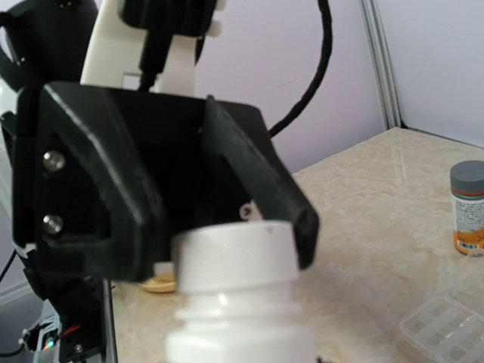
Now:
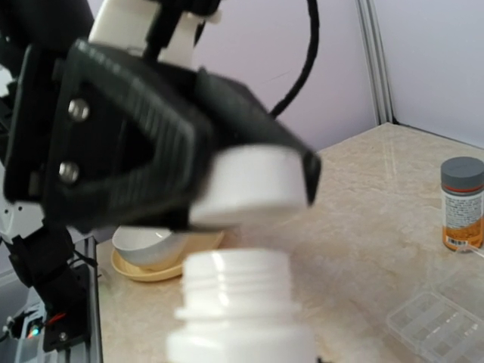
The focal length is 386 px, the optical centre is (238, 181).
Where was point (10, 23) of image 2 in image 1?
[21, 45]
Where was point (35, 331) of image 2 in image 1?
[51, 343]
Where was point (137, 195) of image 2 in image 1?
moved
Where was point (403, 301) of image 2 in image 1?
[416, 306]
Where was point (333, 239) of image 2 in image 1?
[344, 246]
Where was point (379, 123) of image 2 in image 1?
[387, 127]
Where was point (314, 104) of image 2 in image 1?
[323, 111]
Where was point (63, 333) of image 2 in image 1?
[79, 345]
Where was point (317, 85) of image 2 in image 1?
[324, 91]
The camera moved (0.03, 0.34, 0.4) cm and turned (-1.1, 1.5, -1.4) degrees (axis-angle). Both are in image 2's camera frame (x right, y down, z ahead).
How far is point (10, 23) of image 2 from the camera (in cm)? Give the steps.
In image 1: (21, 45)
Lens distortion: too large to triangulate
Depth ~ 18.2 cm
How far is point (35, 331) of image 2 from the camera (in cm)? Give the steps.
In image 1: (51, 343)
Lens distortion: too large to triangulate
Depth ~ 52.1 cm
